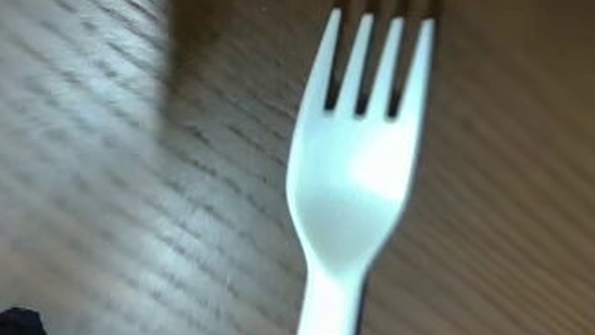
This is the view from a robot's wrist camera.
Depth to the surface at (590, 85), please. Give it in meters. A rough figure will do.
0.12 m.
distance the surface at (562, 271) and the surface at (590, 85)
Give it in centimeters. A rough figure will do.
5 cm.
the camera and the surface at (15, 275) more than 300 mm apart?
No.
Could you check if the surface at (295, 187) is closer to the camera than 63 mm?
No.
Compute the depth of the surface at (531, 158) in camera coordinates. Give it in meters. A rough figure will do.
0.12 m.
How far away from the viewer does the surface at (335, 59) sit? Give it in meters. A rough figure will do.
0.11 m.
